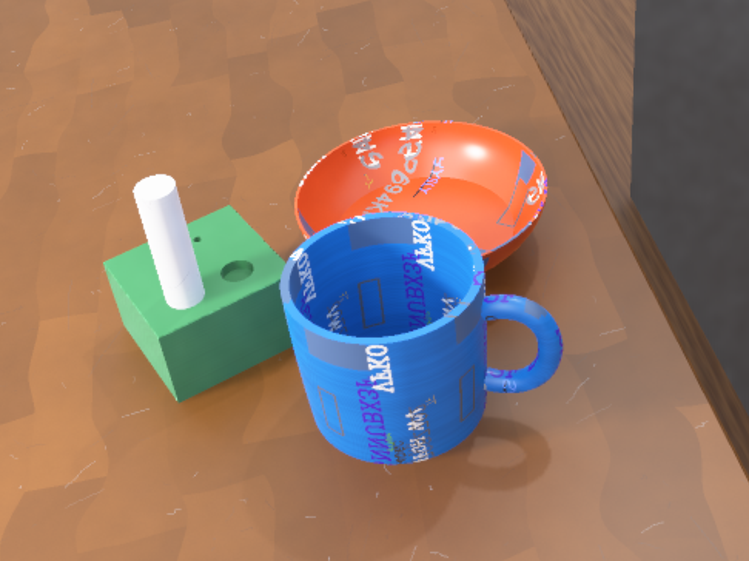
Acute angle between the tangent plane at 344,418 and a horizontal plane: 87°
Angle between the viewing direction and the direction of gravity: 50°
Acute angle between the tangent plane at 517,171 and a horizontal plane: 57°
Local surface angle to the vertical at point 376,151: 28°
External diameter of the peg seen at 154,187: 2 cm
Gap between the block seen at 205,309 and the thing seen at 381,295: 2 cm
